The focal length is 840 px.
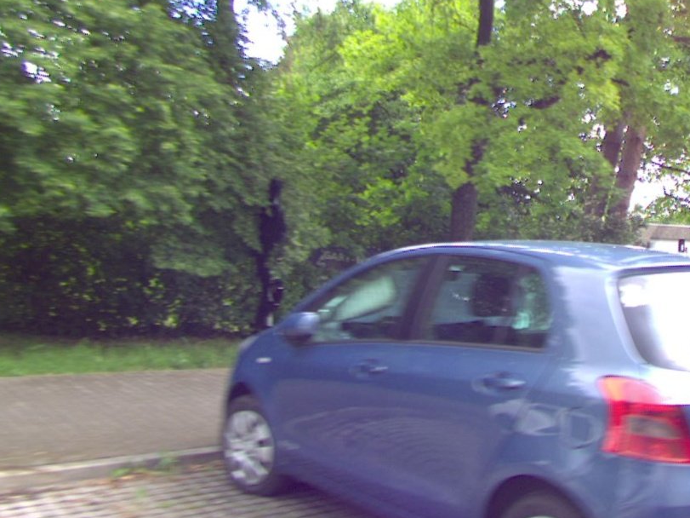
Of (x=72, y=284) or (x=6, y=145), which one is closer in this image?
(x=6, y=145)

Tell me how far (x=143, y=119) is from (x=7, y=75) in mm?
1291

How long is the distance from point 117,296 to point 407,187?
220 inches

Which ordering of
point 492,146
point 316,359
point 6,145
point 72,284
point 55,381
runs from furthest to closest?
point 72,284
point 492,146
point 6,145
point 55,381
point 316,359

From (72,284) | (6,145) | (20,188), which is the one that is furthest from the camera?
(72,284)

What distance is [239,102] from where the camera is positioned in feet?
39.0

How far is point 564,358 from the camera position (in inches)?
122

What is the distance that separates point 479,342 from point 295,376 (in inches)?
55.5

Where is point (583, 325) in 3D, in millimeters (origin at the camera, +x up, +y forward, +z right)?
(-240, 3111, 905)

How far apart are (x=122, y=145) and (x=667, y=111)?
7496 millimetres

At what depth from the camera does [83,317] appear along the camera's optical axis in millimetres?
14121

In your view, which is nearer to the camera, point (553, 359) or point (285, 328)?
point (553, 359)

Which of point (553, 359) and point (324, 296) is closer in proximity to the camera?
point (553, 359)

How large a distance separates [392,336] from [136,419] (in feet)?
10.3

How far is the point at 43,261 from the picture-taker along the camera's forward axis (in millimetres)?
14509

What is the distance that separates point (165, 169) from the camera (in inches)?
412

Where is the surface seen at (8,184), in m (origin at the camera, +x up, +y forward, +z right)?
(0.75, 9.63, -3.52)

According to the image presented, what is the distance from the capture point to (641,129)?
1689cm

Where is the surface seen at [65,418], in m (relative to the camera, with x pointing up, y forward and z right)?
(-1.15, 6.64, -2.05)

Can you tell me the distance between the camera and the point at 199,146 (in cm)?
1055

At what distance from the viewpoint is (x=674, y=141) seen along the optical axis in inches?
447

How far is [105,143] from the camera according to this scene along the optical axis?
8.86m

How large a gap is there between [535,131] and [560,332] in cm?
870
